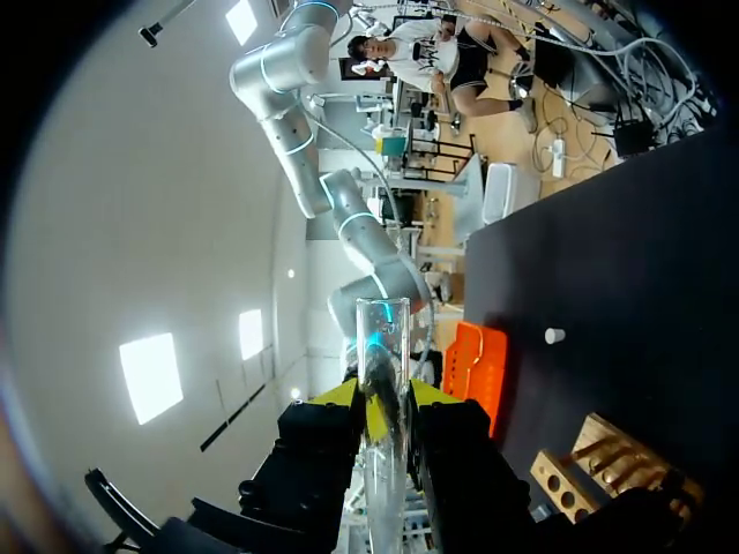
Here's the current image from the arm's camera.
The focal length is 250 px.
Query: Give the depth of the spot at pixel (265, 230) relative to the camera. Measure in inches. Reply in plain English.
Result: In camera coordinates, the spot at pixel (265, 230) has a depth of 130.6 inches.
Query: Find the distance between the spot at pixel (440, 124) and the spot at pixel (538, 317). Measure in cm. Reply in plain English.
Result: The 3D distance between the spot at pixel (440, 124) and the spot at pixel (538, 317) comes to 413.8 centimetres.
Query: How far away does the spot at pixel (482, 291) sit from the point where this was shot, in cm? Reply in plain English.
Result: The z-distance from the camera to the spot at pixel (482, 291) is 57.6 centimetres.
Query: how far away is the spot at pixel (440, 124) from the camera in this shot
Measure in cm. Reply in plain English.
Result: The distance between the lens and the spot at pixel (440, 124) is 332.1 centimetres.
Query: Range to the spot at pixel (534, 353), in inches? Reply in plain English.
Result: Seen from the camera, the spot at pixel (534, 353) lies at a depth of 13.7 inches.
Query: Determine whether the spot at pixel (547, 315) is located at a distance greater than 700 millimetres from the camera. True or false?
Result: false
